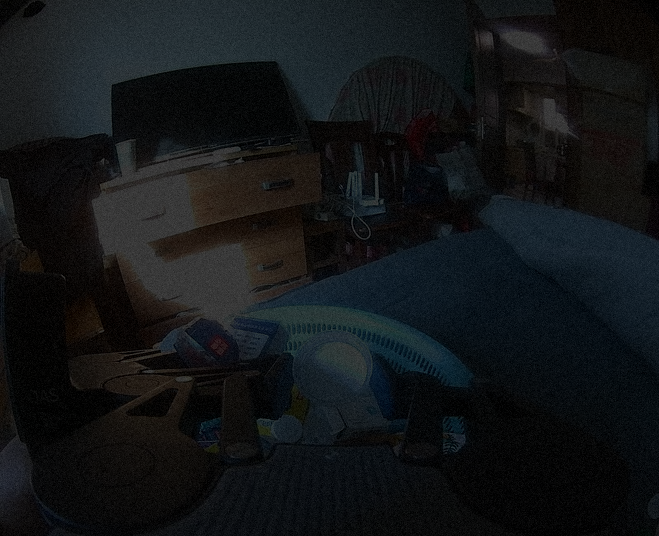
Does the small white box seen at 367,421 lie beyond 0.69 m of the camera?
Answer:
No.
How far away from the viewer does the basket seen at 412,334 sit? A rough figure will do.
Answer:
0.4 m.
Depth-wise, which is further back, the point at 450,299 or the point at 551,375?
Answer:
The point at 450,299.
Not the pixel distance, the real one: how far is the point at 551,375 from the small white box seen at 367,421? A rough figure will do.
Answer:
0.4 m.
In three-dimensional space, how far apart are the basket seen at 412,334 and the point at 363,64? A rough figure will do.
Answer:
1.9 m.
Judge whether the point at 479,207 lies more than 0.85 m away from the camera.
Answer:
Yes.
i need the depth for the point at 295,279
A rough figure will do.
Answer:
1.4 m.
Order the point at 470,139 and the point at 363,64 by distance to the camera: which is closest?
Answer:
The point at 363,64.
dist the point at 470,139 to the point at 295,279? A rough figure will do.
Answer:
1.6 m.
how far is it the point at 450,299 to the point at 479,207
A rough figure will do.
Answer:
1.6 m.
